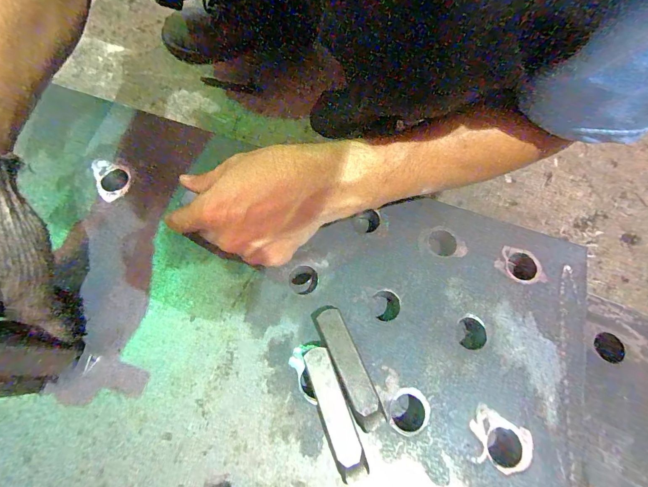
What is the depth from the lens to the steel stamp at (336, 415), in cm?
23.4
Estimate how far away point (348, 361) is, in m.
0.235
